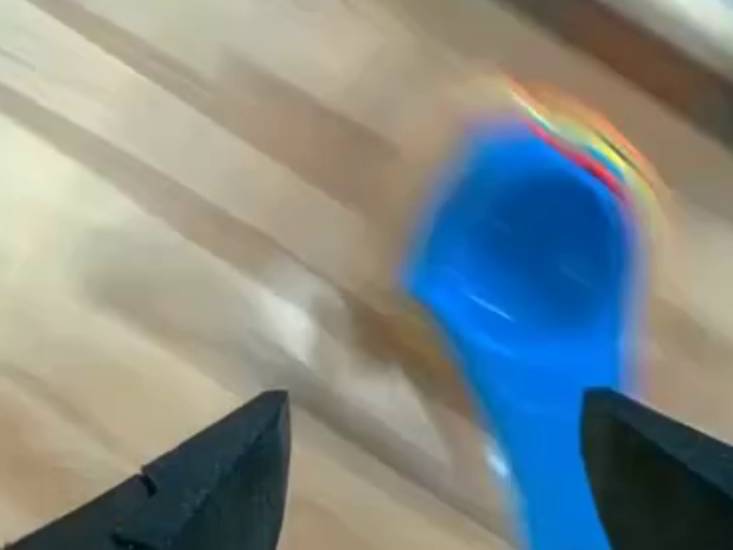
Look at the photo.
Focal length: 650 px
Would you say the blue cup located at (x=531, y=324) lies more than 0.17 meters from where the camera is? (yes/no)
yes
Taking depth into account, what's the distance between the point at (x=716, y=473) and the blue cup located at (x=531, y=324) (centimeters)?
16.0 centimeters
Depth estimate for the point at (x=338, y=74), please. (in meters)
0.238 meters
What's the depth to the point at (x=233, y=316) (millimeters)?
244 millimeters
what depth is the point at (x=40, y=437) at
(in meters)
0.254 meters
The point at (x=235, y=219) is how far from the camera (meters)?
0.243 meters
